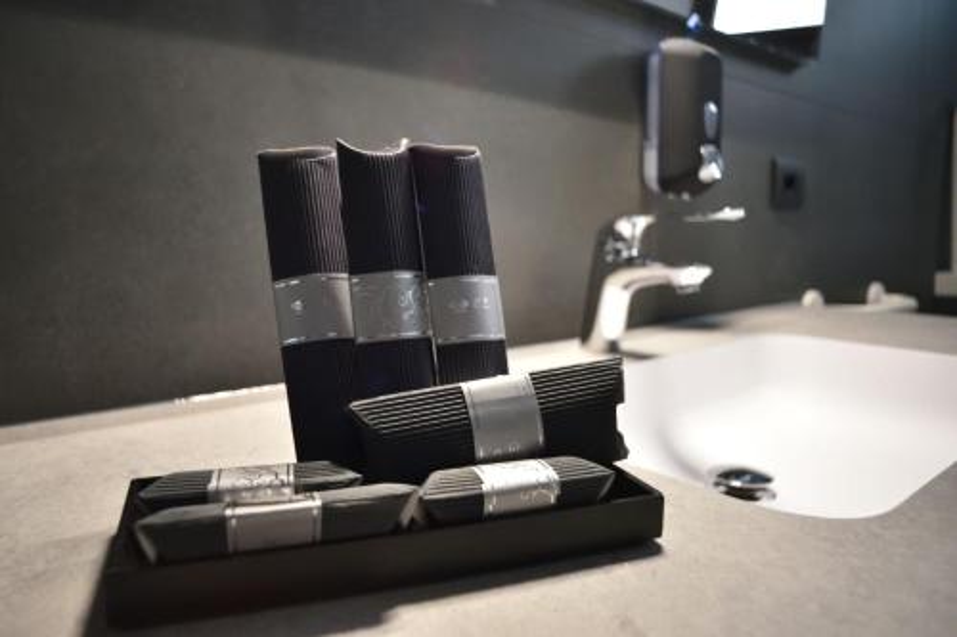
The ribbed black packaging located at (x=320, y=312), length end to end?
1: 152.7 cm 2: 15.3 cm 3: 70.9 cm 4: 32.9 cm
2
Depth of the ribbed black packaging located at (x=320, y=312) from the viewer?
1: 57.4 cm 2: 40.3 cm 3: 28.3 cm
2
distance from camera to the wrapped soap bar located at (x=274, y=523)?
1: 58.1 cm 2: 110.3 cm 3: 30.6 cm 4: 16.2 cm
3
